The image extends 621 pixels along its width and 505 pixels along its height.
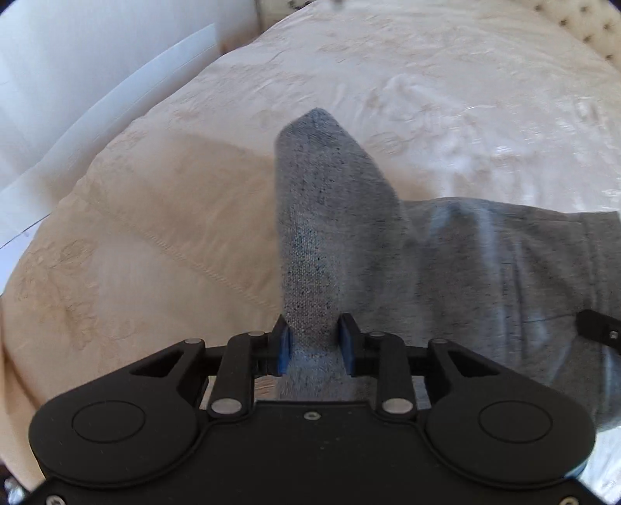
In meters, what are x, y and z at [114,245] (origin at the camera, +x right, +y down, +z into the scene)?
(-0.223, -0.005, 0.252)

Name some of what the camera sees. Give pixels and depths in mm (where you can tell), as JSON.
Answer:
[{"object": "embroidered bedspread", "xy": [427, 97], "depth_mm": 374}, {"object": "grey pants", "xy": [485, 272]}]

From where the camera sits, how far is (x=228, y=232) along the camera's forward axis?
0.857 ft

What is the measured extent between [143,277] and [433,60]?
0.603 meters

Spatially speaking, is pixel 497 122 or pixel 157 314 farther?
pixel 497 122

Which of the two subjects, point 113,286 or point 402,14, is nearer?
point 113,286

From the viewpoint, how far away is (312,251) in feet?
0.451

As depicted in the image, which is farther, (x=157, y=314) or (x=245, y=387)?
(x=157, y=314)

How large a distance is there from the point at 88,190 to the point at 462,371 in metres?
0.427

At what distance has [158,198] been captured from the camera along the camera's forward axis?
0.912ft

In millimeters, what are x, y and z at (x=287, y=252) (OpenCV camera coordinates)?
(-15, 1, 134)

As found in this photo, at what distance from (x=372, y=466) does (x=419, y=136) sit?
0.363m

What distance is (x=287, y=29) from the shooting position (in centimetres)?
50.0

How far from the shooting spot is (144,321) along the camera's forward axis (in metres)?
0.223

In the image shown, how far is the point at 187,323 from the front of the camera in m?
0.224

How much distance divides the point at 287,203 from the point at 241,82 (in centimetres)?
35.3

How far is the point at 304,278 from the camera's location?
133 mm

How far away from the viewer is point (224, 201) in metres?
0.276
